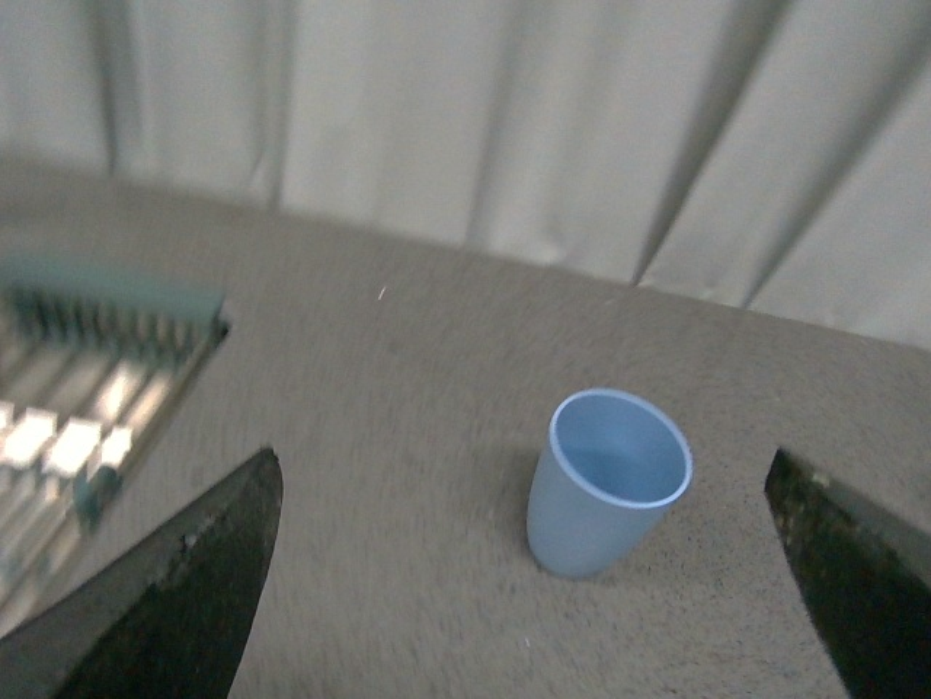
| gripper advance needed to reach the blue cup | 8.1 in. |
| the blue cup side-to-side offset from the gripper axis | Right by 3.4 in. |
